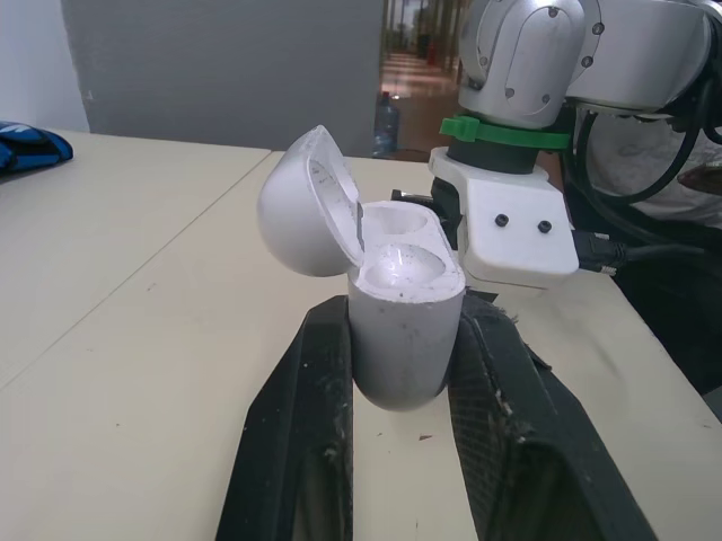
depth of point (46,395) Around 23.4 cm.
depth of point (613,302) Around 34.5 cm.
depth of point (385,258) Around 8.0 cm.
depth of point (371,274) Around 7.6 cm.
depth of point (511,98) Around 20.8 cm.
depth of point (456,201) Around 23.4 cm.
